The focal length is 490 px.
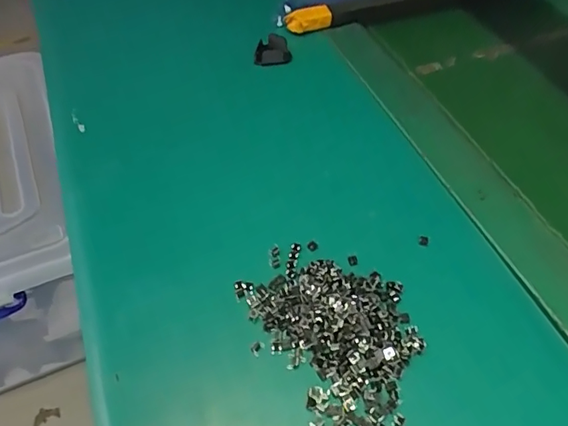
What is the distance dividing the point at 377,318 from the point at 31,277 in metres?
0.644

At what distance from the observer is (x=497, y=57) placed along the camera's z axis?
558 mm

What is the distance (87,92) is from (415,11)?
0.662m

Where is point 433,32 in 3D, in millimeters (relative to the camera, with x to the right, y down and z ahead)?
(190, -229, 626)

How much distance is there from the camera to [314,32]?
56.7 cm

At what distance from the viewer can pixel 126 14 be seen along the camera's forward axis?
2.505 ft

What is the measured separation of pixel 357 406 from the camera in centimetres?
30.1

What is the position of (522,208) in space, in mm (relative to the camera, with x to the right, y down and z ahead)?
(197, -4, 408)

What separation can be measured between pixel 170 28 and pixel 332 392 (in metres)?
0.711

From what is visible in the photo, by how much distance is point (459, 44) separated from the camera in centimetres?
64.5

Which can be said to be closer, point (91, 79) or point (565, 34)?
point (565, 34)

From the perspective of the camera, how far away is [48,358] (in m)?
1.018

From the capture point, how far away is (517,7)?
63.0 cm

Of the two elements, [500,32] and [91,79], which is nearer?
[500,32]

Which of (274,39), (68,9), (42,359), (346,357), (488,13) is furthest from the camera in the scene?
(42,359)

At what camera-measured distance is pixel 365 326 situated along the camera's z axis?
32.3 centimetres

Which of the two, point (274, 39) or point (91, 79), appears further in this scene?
point (91, 79)

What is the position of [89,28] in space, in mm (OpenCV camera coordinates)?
(-305, -289, 775)

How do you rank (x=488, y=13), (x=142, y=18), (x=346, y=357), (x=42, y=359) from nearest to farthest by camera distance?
(x=346, y=357) < (x=488, y=13) < (x=142, y=18) < (x=42, y=359)

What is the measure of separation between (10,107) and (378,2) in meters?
0.832

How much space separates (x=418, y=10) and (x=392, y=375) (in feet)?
1.515

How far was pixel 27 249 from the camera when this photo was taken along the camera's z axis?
78.7 centimetres

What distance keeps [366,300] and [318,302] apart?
33 millimetres
